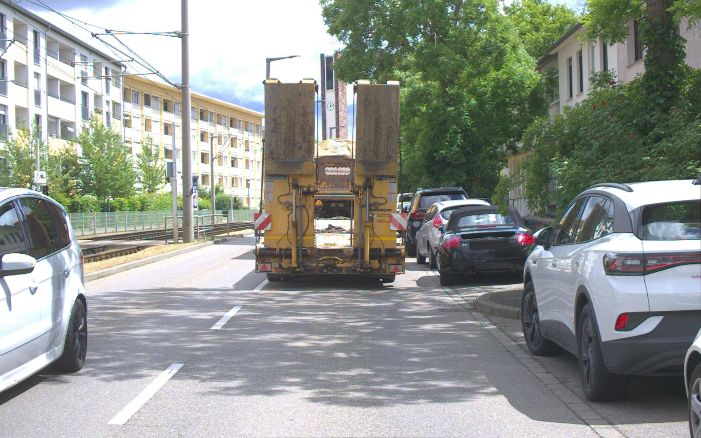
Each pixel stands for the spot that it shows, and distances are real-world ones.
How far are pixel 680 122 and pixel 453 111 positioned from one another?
2899 cm

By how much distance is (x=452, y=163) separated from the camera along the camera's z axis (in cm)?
4750

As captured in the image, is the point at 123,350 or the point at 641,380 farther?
the point at 123,350

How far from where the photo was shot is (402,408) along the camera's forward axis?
922cm

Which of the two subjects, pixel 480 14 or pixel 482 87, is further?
pixel 482 87

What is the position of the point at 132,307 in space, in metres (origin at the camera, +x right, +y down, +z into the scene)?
(-3.01, 1.28, 17.47)

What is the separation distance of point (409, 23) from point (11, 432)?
37.7 m

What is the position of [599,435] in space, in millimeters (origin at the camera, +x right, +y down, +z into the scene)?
(1636, 1427, 8148)

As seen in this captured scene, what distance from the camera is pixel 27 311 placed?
911 cm

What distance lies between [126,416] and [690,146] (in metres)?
8.46

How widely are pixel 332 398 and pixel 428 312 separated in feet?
23.0

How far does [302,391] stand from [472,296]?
980cm

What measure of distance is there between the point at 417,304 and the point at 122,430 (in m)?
10.00

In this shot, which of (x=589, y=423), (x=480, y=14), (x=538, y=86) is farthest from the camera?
(x=538, y=86)

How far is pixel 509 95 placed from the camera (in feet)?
153

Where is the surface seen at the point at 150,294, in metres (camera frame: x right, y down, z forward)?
(-3.12, 1.24, 19.69)

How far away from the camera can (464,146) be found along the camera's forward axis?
4618 centimetres

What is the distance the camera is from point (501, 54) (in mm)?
44005

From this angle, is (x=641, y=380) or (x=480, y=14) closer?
(x=641, y=380)

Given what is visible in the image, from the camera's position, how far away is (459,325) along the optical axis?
15.2 metres

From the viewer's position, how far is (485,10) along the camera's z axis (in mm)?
42610

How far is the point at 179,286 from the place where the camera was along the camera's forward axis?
2172cm

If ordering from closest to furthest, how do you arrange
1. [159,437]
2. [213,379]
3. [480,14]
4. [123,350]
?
[159,437] → [213,379] → [123,350] → [480,14]
